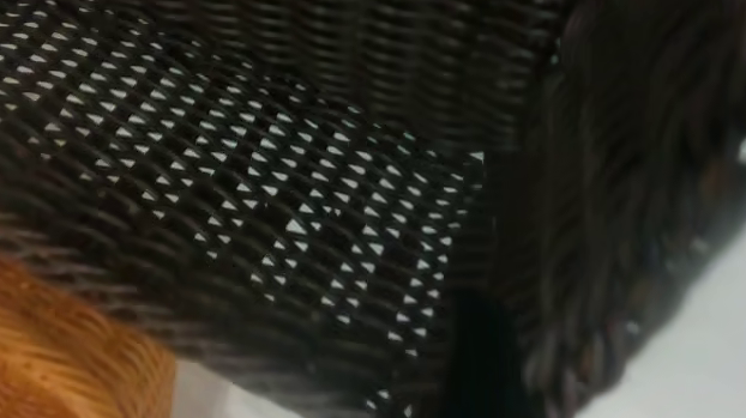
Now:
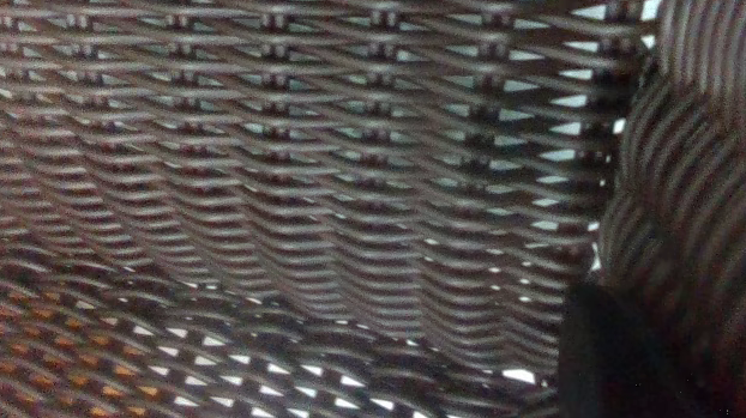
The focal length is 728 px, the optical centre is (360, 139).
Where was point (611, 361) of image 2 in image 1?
on the gripper
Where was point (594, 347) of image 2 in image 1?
on the gripper
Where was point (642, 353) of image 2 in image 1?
on the gripper
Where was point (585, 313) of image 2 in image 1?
on the gripper
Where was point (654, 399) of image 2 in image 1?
on the gripper
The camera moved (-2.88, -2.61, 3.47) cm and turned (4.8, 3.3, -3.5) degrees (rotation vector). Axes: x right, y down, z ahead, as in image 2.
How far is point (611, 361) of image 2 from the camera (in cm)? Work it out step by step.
Match in image 1: it moves with the camera, so can't triangulate
Depth: about 9.8 cm
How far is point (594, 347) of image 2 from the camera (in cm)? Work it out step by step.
Match in image 1: it moves with the camera, so can't triangulate
Depth: about 10.2 cm
